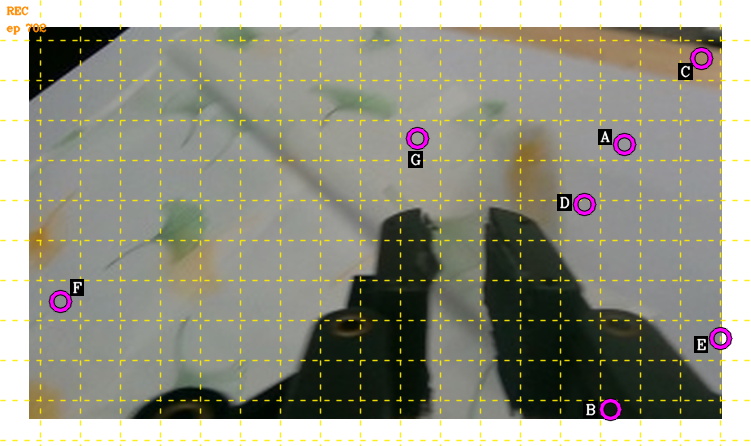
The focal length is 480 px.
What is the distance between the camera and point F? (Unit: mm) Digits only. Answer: 287
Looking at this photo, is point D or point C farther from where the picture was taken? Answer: point C
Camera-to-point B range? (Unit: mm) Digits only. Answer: 60
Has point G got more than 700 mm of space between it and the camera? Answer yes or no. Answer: No
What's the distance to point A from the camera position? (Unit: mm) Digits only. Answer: 251
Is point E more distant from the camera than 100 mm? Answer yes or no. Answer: Yes
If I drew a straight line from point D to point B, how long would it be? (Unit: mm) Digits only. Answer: 195
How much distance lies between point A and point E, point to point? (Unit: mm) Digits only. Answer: 113
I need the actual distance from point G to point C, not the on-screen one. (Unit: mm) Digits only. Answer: 183
